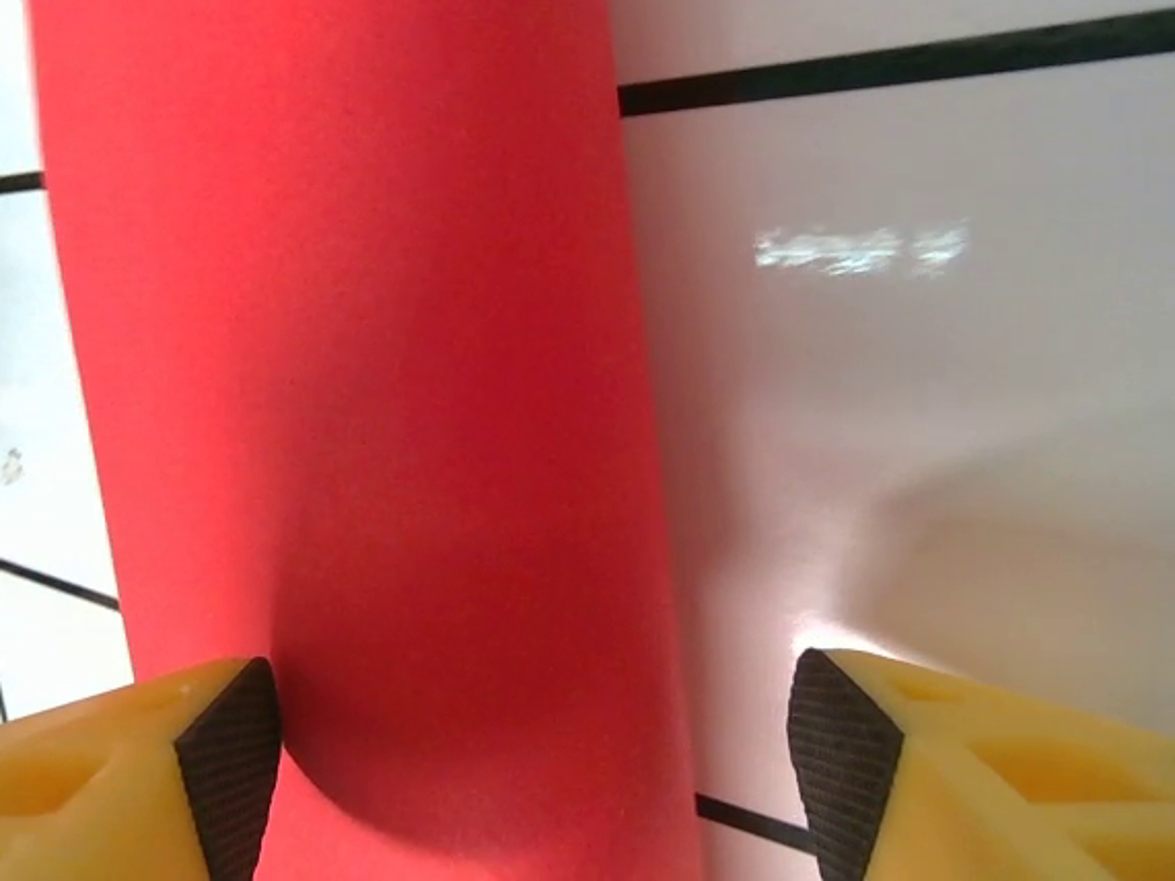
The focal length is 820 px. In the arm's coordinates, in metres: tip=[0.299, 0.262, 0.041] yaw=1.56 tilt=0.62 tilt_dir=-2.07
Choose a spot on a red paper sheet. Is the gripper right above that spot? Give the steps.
Red paper sheet: pixel (332, 138)
Where the gripper would land: (533, 695)
Error right in the picture ≈ -0.022 m
Error up in the picture ≈ 0.063 m
Picture right, in the arm's axes = (cos(yaw), sin(yaw)) = (cos(1.56), sin(1.56)) = (0.011, 1.000)
Picture up, in the arm's axes = (-sin(yaw), cos(yaw)) = (-1.000, 0.011)
Move = error right × picture right + error up × picture up = -0.022 × (0.011, 1.000) + 0.063 × (-1.000, 0.011) = (-0.063, -0.021) m
Goal = tip + move = (0.299, 0.262) + (-0.063, -0.021) = (0.236, 0.241) m
Length of the move = √((-0.063)² + (-0.021)²) = 0.066 m
Lined up (within 0.02 m)? 0.066 ≥ 0.02, so no
